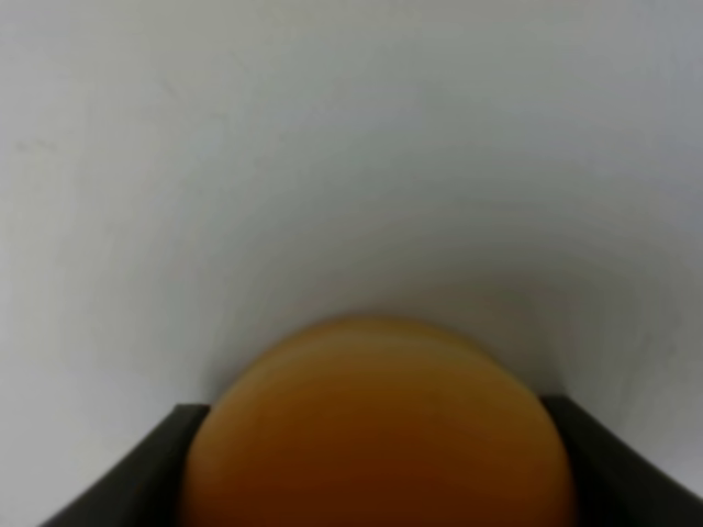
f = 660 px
| 3D dist the peach @ <379, 429> to pixel <310, 381> | 13 mm |
| the peach @ <379, 429> distance to camera | 90 mm |
| measured depth of pixel <310, 381> | 97 mm |
| d(pixel <126, 105>, pixel <209, 412>) | 54 mm |
| distance from camera to pixel <209, 412> | 113 mm |
| range to pixel <126, 105> | 114 mm |
